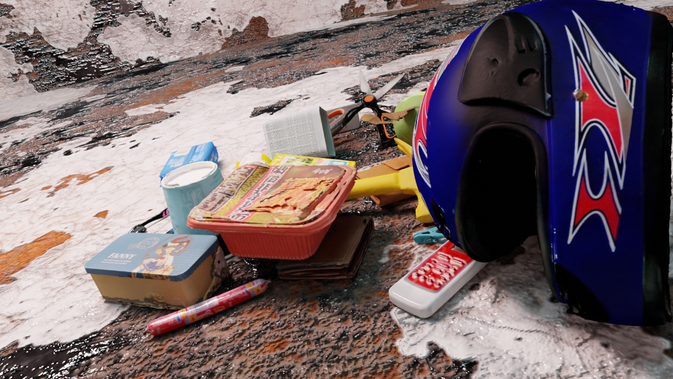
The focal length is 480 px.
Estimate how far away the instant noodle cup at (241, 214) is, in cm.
61.4
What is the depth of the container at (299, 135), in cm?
89.2
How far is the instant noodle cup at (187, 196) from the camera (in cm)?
68.4
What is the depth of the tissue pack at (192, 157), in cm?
95.1
